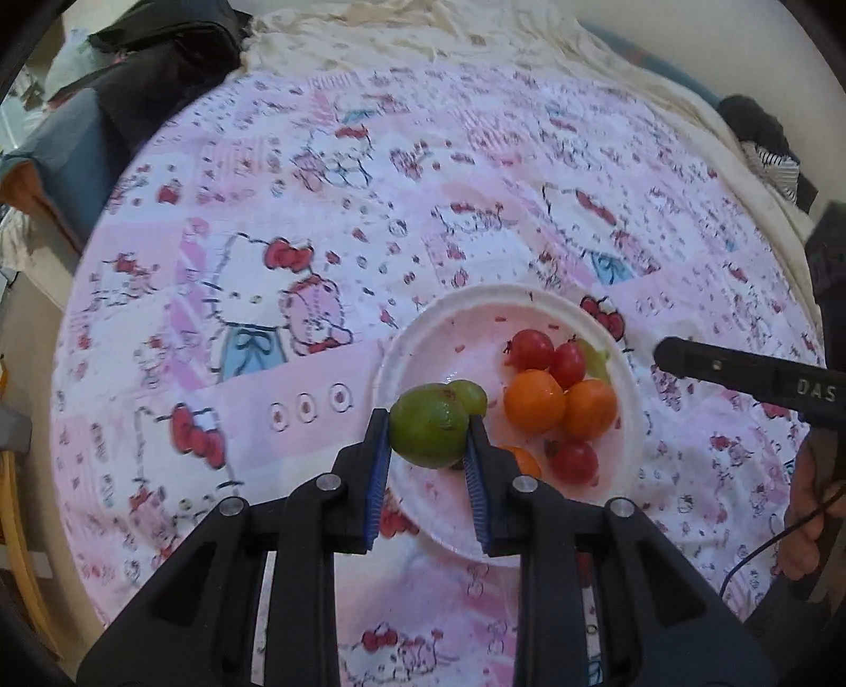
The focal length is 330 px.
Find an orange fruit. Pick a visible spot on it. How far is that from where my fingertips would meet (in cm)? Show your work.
Where the fingertips would meet: at (424, 423), depth ≈ 13.1 cm
Orange fruit: at (533, 399), depth ≈ 19.1 cm
Forward = object depth - fingertip depth = 19.1 - 13.1 = 6.0 cm
Right of the fingertips ≈ 6.7 cm
Down from the fingertips ≈ 0.3 cm
Distance = sqrt(forward^2 + right^2 + down^2) = sqrt(6.0^2 + 6.7^2 + 0.3^2) = 9.0 cm
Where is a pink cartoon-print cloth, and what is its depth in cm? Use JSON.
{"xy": [286, 223], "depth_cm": 25.8}
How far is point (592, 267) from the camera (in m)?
0.274
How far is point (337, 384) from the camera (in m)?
0.201
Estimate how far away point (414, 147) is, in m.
0.337
